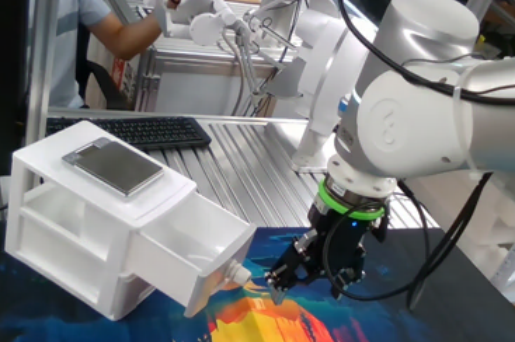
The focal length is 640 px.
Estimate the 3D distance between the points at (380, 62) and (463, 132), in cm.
20.9
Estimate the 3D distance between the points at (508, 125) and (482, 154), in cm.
3.6
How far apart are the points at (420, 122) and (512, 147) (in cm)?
8.0
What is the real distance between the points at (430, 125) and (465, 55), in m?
0.119
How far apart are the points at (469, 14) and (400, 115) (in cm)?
17.0
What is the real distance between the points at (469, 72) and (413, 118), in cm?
5.7
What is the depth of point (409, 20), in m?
0.647
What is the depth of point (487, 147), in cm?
49.3
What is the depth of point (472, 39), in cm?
62.3
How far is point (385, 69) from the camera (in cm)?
68.3
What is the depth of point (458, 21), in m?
0.630
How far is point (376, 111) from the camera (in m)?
0.561
